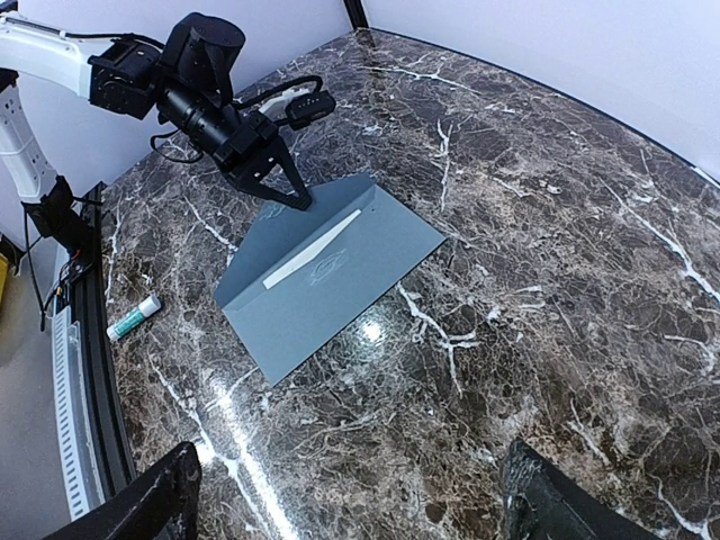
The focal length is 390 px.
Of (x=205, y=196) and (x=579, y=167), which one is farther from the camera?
(x=205, y=196)

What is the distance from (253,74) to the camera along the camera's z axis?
76.3 centimetres

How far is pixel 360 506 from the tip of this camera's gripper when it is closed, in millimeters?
207

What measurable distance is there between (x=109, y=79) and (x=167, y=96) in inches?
2.62

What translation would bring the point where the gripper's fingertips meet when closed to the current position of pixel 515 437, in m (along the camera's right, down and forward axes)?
(0.125, 0.073, 0.160)

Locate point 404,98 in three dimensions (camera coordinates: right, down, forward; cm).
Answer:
(8.4, -26.2, 54.4)

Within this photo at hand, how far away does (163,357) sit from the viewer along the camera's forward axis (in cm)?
39.5

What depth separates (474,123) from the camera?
465 mm

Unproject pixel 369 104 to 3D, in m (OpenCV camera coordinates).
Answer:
(0.031, -0.258, 0.561)

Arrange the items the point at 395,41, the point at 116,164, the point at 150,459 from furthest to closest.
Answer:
the point at 116,164 → the point at 395,41 → the point at 150,459

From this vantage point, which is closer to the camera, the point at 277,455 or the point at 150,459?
the point at 277,455

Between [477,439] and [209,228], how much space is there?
41.4cm

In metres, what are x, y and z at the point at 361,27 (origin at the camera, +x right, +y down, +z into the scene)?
(0.030, -0.591, 0.812)

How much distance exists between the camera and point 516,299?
1.036 feet

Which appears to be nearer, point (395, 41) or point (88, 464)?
point (88, 464)

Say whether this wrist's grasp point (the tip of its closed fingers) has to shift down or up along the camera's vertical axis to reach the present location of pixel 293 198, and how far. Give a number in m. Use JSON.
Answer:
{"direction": "up", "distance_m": 0.127}

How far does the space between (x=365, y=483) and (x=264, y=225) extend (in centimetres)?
26.9

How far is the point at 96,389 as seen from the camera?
1.302 feet

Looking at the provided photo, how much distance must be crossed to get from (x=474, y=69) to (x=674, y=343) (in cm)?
49.7

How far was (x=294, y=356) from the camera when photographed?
13.70 inches

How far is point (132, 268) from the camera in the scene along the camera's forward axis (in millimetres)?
508

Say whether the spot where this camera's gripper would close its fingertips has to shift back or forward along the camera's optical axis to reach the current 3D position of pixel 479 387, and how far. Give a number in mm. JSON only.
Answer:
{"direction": "forward", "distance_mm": 190}

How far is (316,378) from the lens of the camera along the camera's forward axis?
331 millimetres

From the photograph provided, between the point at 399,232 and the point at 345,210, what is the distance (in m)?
0.07

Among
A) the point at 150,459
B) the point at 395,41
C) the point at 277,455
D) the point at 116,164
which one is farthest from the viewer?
the point at 116,164

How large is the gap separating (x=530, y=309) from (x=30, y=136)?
27.58 inches

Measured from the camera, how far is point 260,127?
0.35 metres
